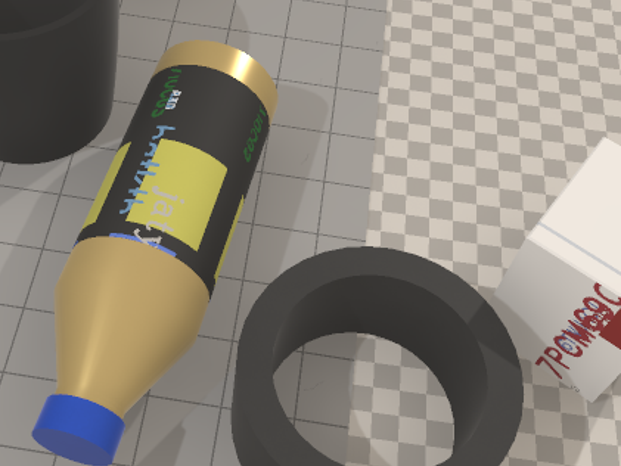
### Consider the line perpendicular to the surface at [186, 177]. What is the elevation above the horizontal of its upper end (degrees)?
73

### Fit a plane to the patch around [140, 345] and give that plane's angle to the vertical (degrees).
45

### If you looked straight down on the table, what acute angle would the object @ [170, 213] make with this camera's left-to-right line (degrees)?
76

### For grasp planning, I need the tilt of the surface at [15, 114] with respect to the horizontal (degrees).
84

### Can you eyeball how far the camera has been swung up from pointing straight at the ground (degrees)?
33

